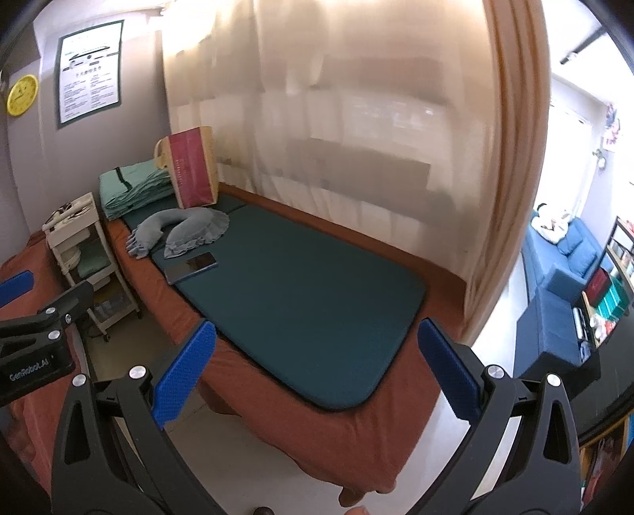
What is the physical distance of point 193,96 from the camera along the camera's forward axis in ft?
3.426

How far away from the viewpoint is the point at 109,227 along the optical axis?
88.4 cm

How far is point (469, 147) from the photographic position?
0.506 meters

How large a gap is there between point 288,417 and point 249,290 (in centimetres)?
34.1

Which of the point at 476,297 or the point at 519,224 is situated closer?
the point at 519,224

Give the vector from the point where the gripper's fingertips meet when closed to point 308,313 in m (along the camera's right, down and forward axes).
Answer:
(-0.018, 0.099, 0.440)

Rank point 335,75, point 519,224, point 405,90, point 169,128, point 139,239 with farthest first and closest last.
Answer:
point 169,128 → point 139,239 → point 335,75 → point 405,90 → point 519,224

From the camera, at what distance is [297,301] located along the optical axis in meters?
0.602

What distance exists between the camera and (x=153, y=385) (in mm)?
62

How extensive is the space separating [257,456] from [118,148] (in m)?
1.940

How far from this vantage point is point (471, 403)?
0.200 ft

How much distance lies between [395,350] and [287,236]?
520 mm

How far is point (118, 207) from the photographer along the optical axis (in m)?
0.904

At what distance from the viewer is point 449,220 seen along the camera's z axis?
658 millimetres

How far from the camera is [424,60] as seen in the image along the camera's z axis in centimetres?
43.7

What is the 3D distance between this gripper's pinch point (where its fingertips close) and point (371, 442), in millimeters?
370

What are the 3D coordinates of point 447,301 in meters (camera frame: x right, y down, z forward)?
(0.378, 0.128, 0.621)

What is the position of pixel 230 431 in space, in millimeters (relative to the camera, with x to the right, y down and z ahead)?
(-378, 769, 826)

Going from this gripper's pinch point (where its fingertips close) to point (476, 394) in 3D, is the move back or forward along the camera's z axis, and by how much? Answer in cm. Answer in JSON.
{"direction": "back", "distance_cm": 6.9}

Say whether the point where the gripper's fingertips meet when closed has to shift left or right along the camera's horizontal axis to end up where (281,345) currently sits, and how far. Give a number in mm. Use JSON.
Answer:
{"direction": "left", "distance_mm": 75}

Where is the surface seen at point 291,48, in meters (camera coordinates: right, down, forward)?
(-0.084, -0.721, 0.615)

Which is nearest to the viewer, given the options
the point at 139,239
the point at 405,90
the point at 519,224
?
the point at 519,224

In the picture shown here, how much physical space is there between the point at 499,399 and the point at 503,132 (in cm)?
55.2

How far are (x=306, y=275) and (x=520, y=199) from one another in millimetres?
585

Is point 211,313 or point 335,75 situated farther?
point 335,75

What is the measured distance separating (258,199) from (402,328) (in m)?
0.849
